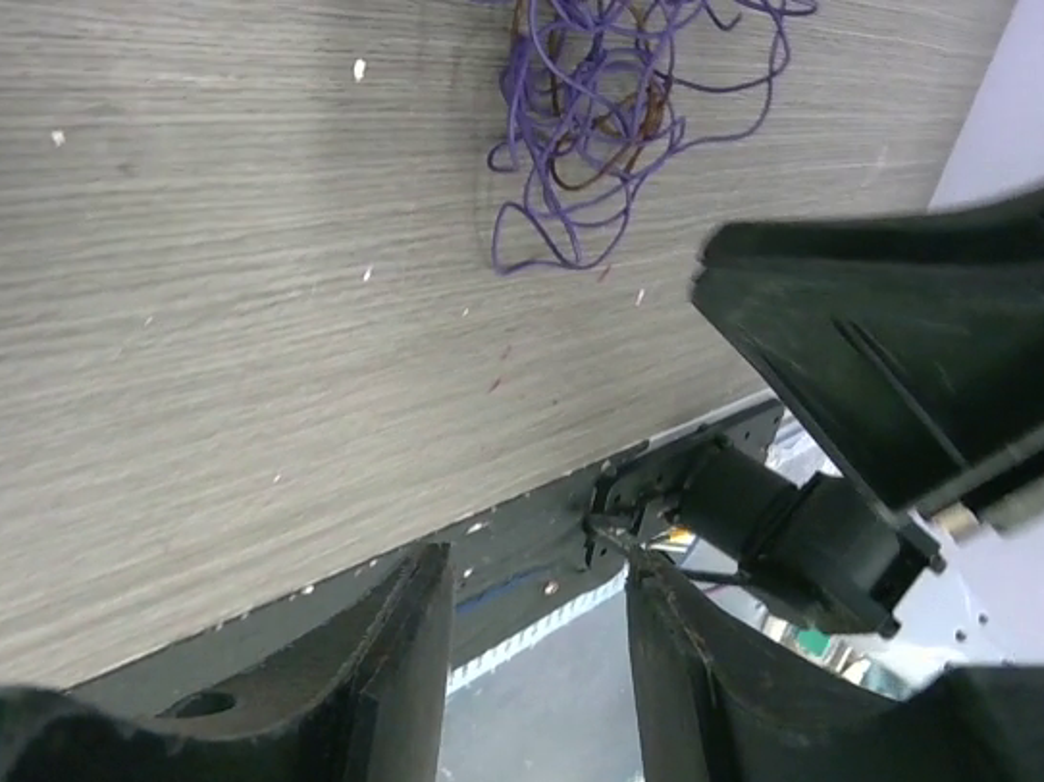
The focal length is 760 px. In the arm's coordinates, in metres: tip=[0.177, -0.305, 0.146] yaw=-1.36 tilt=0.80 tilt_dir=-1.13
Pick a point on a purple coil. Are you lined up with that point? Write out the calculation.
Purple coil: pixel (588, 76)
Going straight down, the gripper lands at: (217, 317)
Offset right in the image ≈ 0.151 m
Offset up in the image ≈ 0.040 m
Image right, in the arm's axes = (cos(yaw), sin(yaw)) = (cos(-1.36), sin(-1.36)) = (0.209, -0.978)
Image up, in the arm's axes = (-sin(yaw), cos(yaw)) = (0.978, 0.209)
Move = offset right × image right + offset up × image up = 0.151 × (0.209, -0.978) + 0.040 × (0.978, 0.209) = (0.071, -0.139) m
Target = tip + move = (0.177, -0.305) + (0.071, -0.139) = (0.248, -0.444) m
Length of the move = √(0.071² + (-0.139)²) = 0.156 m
Lined up (within 0.02 m)? 0.156 ≥ 0.02, so no
